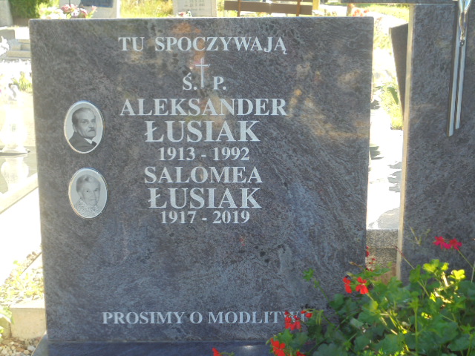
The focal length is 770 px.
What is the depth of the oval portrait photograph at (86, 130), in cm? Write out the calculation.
Edges: (83, 101), (83, 153)
Real span ≈ 12.0 cm
Apparent span = 153 − 101 = 52 px
Distance from the camera = focal length × real span / apparent span = 770 × 12.0 / 52 = 177.7 cm
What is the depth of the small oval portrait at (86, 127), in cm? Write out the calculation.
Edges: (83, 101), (83, 153)
Real span ≈ 11.9 cm
Apparent span = 153 − 101 = 52 px
Distance from the camera = focal length × real span / apparent span = 770 × 11.9 / 52 = 176.2 cm
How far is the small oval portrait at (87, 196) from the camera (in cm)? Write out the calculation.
Edges: (87, 168), (87, 219)
Real span ≈ 11.8 cm
Apparent span = 219 − 168 = 51 px
Distance from the camera = focal length × real span / apparent span = 770 × 11.8 / 51 = 178.2 cm
